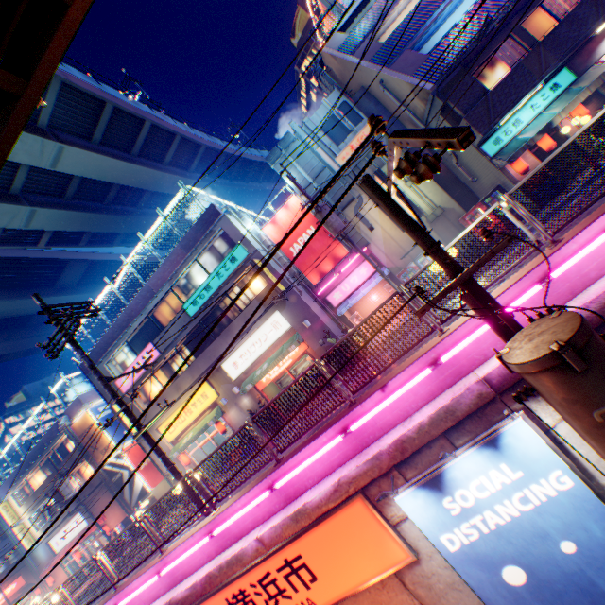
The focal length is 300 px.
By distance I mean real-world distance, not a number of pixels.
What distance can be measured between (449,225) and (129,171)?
82.0ft

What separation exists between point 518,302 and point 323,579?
23.2 feet

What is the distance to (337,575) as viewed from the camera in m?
6.54

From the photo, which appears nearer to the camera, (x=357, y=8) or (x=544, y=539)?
(x=544, y=539)

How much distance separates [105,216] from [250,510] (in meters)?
28.6

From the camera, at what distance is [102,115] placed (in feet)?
71.3

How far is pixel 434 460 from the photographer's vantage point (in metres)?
5.86

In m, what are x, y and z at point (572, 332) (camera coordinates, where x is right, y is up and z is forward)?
(2.57, -0.28, 2.88)

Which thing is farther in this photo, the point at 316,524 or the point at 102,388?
the point at 102,388

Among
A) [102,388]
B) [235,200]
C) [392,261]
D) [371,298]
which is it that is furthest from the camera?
[235,200]

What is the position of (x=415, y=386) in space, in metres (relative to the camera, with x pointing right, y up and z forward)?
(2.30, -1.70, 6.15)

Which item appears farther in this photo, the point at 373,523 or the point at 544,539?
the point at 373,523

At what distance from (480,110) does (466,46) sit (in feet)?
9.57

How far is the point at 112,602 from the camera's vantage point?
917 centimetres

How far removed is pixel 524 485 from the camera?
4898mm

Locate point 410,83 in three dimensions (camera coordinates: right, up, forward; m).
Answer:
(5.24, 10.59, 14.64)

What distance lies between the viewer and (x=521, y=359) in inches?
124

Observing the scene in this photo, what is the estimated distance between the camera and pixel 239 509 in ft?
24.9

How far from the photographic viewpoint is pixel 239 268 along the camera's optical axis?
1842 cm

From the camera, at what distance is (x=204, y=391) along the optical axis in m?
20.2

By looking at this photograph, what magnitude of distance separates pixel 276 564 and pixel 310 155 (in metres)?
18.4

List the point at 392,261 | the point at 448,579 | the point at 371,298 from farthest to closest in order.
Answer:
1. the point at 371,298
2. the point at 392,261
3. the point at 448,579

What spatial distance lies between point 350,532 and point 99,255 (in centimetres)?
3967
